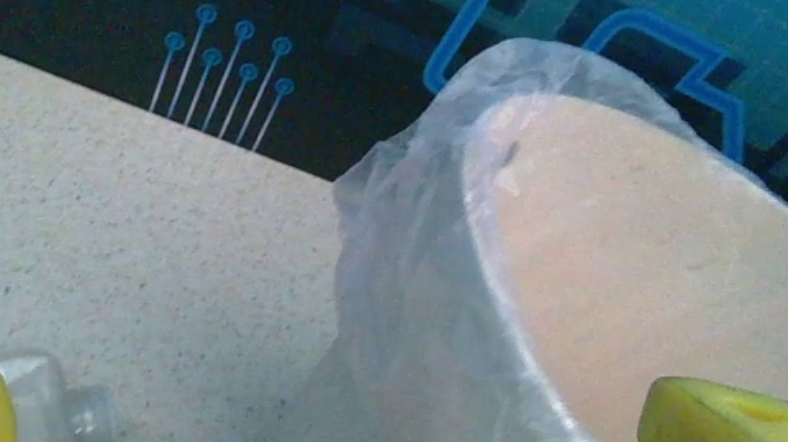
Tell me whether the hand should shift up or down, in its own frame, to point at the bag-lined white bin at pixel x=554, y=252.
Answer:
down
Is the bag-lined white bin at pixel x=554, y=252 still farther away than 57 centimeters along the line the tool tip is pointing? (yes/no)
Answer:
No
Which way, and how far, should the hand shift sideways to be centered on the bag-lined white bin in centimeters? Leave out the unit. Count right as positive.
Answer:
+13.5
